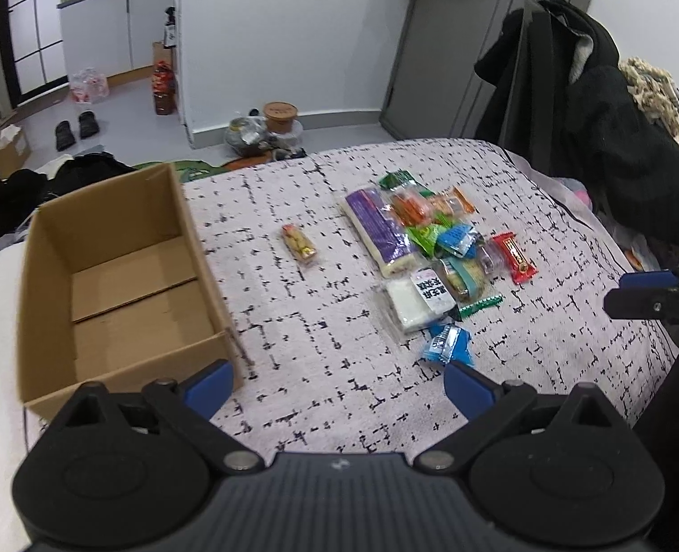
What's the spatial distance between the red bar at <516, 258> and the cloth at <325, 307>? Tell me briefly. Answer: Estimated: 24.6 cm.
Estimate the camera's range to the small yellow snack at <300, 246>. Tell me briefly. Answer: Estimated at 34.6 cm.
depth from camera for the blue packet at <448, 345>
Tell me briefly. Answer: 27.5 cm.
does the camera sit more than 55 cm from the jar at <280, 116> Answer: Yes
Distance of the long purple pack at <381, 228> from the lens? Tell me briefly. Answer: Approximately 35.8 cm.
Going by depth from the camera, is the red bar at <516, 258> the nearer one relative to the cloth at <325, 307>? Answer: No
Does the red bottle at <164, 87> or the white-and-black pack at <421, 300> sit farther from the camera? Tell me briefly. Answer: The red bottle is the more distant one.
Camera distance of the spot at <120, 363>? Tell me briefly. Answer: That's 24.6 cm.
